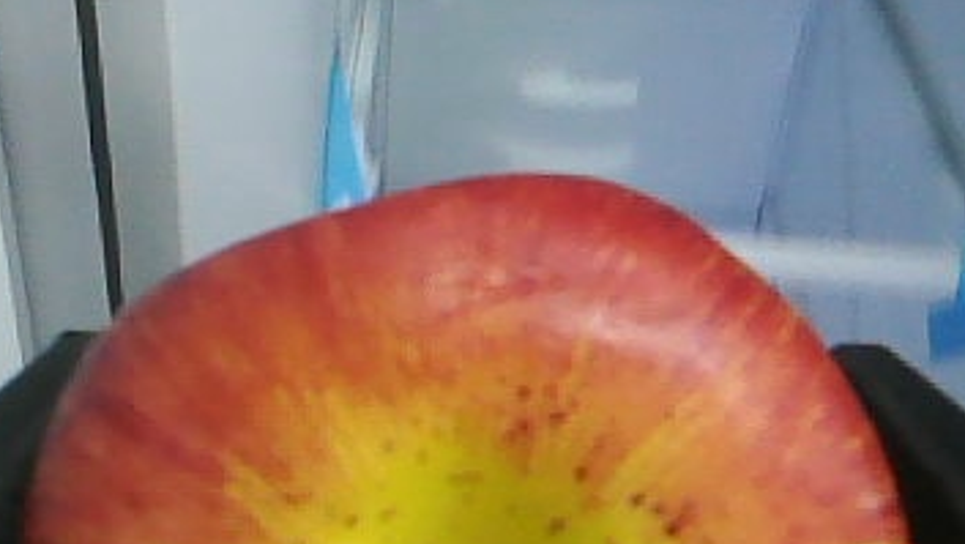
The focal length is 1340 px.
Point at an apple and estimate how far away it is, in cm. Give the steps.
Position in the image: (468, 485)
Edge pixels: (31, 487), (892, 487)
Span in pixels = 892 - 31 = 861 px
Physical span ~ 5.8 cm
Distance = focal length * physical span / span in pixels = 1340 * 5.8 / 861 = 9.0 cm
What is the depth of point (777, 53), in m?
1.013
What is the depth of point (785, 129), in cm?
102.8
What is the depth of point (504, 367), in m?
0.091
